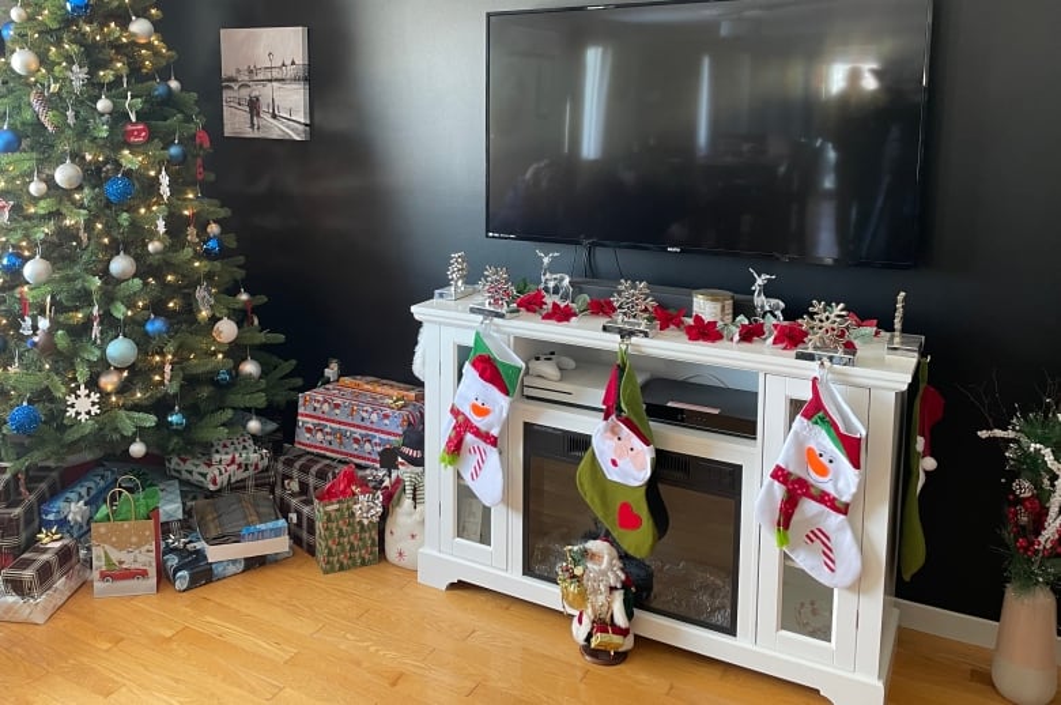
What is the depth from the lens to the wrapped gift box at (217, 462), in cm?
345.1
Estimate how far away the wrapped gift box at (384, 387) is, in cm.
357.6
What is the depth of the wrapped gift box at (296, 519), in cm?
338.1
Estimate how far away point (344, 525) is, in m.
3.207
